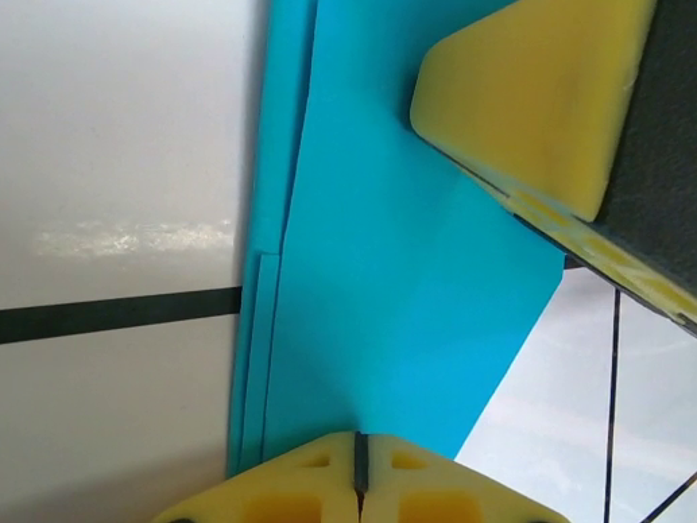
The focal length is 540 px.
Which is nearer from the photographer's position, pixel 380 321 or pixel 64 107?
pixel 64 107

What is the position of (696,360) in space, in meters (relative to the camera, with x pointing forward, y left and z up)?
(0.215, -0.143, -0.041)

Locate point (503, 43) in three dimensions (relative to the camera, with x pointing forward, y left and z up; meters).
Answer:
(0.078, -0.023, 0.032)

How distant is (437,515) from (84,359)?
5.0cm

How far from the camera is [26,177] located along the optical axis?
6.1cm

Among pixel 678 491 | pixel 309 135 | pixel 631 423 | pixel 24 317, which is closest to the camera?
pixel 24 317

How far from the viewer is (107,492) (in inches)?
2.74

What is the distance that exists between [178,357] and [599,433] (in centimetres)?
14.0

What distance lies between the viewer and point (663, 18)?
6.2cm

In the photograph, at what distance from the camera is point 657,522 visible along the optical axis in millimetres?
201

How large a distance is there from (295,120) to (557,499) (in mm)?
130

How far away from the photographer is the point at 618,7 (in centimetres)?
6.4

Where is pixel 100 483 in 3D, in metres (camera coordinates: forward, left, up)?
(0.069, 0.032, -0.029)

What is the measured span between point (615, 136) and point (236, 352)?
0.06m

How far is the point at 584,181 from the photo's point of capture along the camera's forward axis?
0.07 meters

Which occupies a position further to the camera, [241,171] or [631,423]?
[631,423]

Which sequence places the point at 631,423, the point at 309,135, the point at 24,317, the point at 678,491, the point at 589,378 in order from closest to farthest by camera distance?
the point at 24,317 → the point at 309,135 → the point at 589,378 → the point at 631,423 → the point at 678,491

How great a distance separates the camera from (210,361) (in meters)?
0.08

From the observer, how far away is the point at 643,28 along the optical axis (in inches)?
2.48

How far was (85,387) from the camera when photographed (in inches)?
2.63

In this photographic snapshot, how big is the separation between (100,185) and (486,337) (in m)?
0.08

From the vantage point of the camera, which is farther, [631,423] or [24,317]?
[631,423]

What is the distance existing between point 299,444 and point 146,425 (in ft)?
0.09
